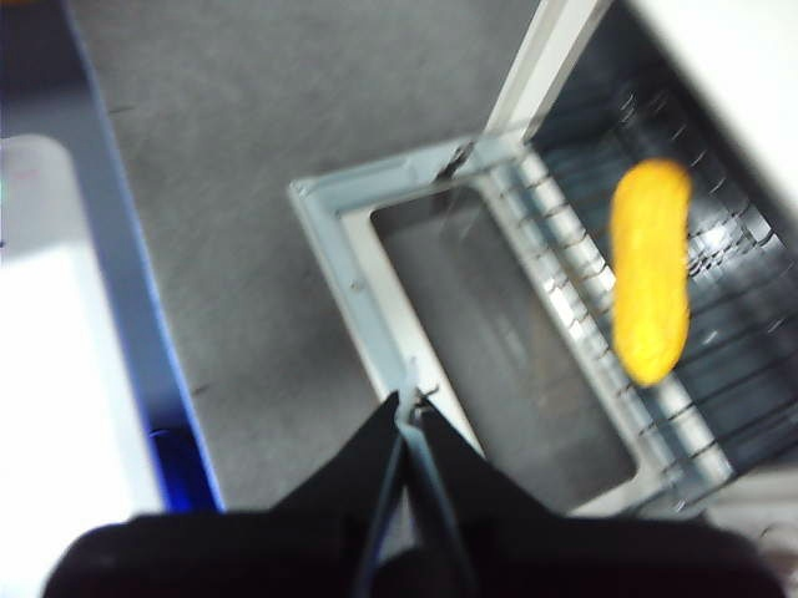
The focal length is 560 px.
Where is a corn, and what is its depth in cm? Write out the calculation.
Location: (651, 268)
Endpoints: (647, 386), (651, 160)
Span in the image = sqrt((651 - 647)**2 + (386 - 160)**2) = 226 px
Physical span ~ 13.1 cm
Depth = focal length * physical span / span in the image = 560 * 13.1 / 226 = 32.5 cm
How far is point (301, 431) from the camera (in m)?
0.347
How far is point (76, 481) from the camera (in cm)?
31.5
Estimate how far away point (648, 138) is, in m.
0.436
